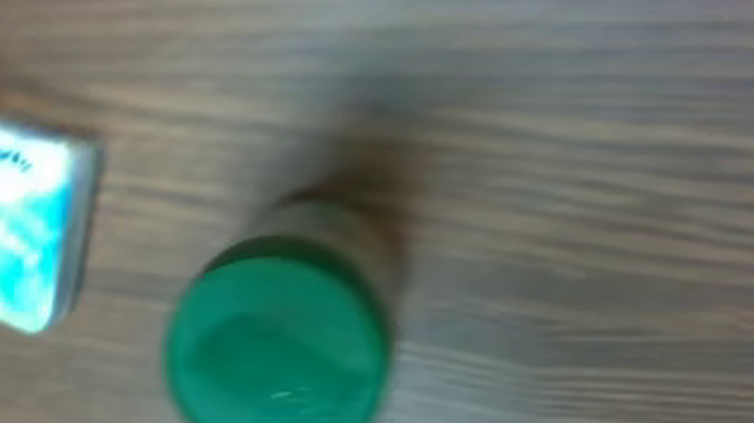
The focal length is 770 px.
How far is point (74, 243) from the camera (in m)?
0.30
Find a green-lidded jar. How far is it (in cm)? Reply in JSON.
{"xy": [277, 345], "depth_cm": 21.8}
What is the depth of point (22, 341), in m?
0.33
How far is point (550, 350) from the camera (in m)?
0.28
